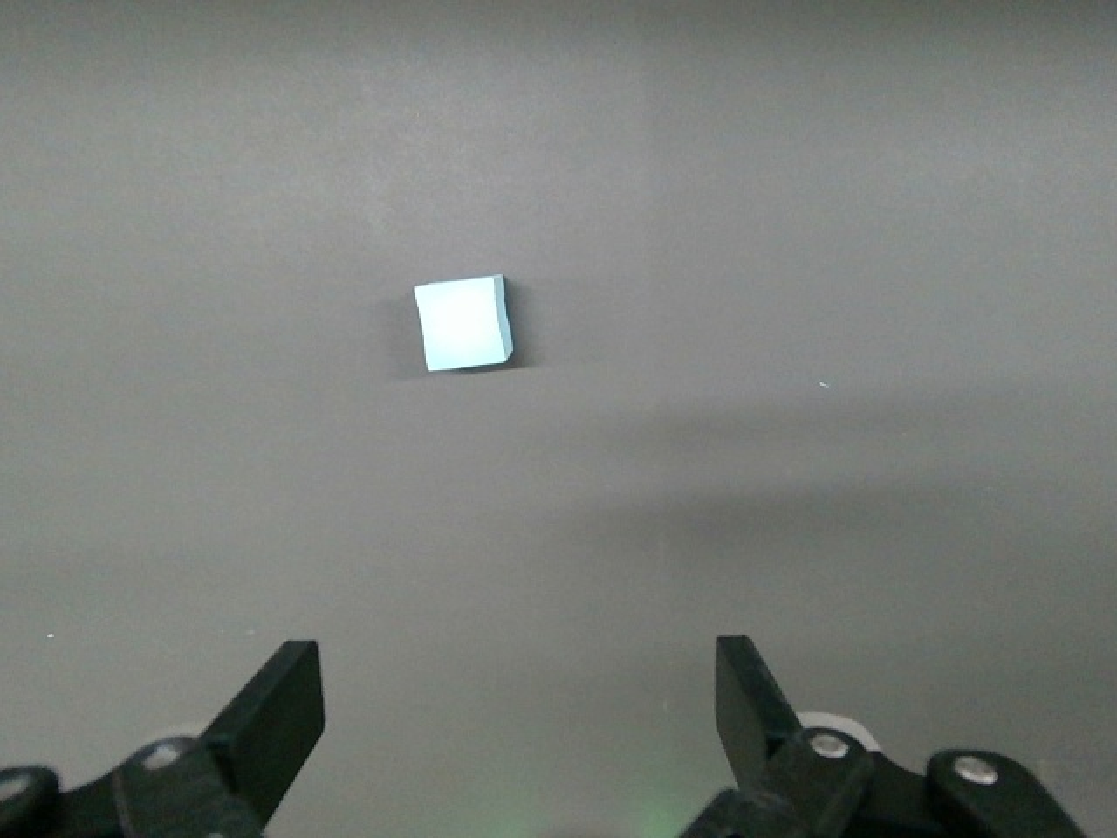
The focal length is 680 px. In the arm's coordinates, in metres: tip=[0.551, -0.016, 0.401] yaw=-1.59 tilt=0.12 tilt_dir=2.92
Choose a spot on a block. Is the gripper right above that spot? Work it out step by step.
Block: at (463, 315)
Where the gripper would land: (563, 399)
Gap right in the image ~ -0.068 m
Gap up in the image ~ 0.074 m
Image right, in the arm's axes = (cos(yaw), sin(yaw)) = (cos(-1.59), sin(-1.59)) = (-0.019, -1.000)
Image up, in the arm's axes = (-sin(yaw), cos(yaw)) = (1.000, -0.019)
Move = gap right * image right + gap up * image up = -0.068 * (-0.019, -1.000) + 0.074 * (1.000, -0.019) = (0.075, 0.067) m
New position = tip + move = (0.551, -0.016) + (0.075, 0.067) = (0.626, 0.051) m
Length of the move = sqrt(0.075**2 + 0.067**2) = 0.101 m
Lined up (within 0.02 m)? 0.101 >= 0.02, so no
